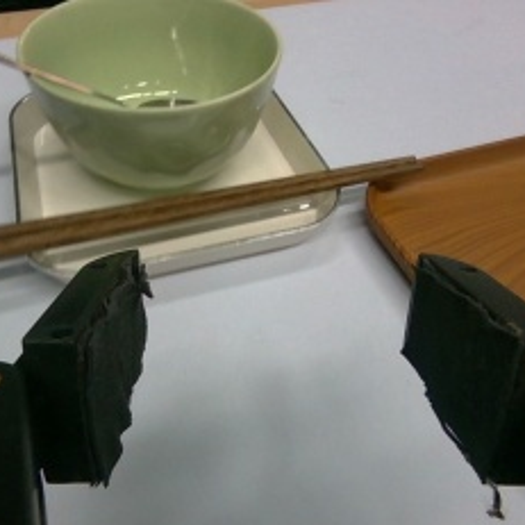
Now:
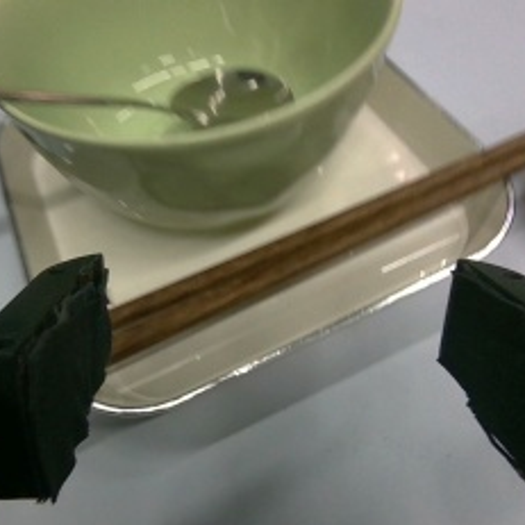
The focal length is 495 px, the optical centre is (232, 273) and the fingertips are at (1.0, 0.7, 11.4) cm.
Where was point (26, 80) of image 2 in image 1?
[48, 66]
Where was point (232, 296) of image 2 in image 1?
[145, 219]
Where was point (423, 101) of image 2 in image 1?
[297, 129]
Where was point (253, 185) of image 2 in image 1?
[176, 154]
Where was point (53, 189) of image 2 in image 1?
[44, 153]
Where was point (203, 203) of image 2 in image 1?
[142, 164]
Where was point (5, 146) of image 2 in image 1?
[18, 118]
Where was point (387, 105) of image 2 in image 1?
[274, 126]
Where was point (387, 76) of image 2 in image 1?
[275, 104]
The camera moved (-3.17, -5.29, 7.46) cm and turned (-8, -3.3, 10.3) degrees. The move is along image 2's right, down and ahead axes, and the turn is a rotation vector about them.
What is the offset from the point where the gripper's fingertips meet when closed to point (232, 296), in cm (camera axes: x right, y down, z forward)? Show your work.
Match in image 1: (145, 219)
Lens distortion: small
With the camera's turn undone = (145, 219) rotated by (8, 3.3, -10.3) degrees = (158, 163)
Shift in y = 163 − 296 = -133 px
Pixels from centre = 163 − 273 = -110 px
Depth = (focal length × move down − pixels from centre × move ahead) / shift = (495 × (-5.29) − (-110) × 7.46) / (-133) = (-2618.55 − (-820.6)) / (-133) = -1797.95 / (-133) = 13.5 cm
Right of the camera = (x − centre x) × depth / focal length = (232 − 232) × 13.5 / 495 = 0.0 cm
Down from the camera = (y − centre y) × depth / focal length = (296 − 273) × 13.5 / 495 = 0.6 cm
From the fingertips = (right, down, depth) − fingertips = (0.0, 0.6, 13.5) − (1.0, 0.7, 11.4) = (-1.0, -0.1, 2.1) cm
Between the fingers? no
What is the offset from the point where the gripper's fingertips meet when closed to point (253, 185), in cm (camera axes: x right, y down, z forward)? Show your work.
Match in image 1: (176, 154)
Lens distortion: small
With the camera's turn undone = (176, 154) rotated by (8, 3.3, -10.3) degrees = (175, 89)
Shift in y = 89 − 185 = -96 px
Pixels from centre = 89 − 273 = -184 px
Depth = (focal length × move down − pixels from centre × move ahead) / shift = (495 × (-5.29) − (-184) × 7.46) / (-96) = (-2618.55 − (-1372.64)) / (-96) = -1245.91 / (-96) = 13.0 cm
Right of the camera = (x − centre x) × depth / focal length = (253 − 232) × 13.0 / 495 = 0.6 cm
Down from the camera = (y − centre y) × depth / focal length = (185 − 273) × 13.0 / 495 = -2.3 cm
From the fingertips = (right, down, depth) − fingertips = (0.6, -2.3, 13.0) − (1.0, 0.7, 11.4) = (-0.4, -3.0, 1.6) cm
Between the fingers? no
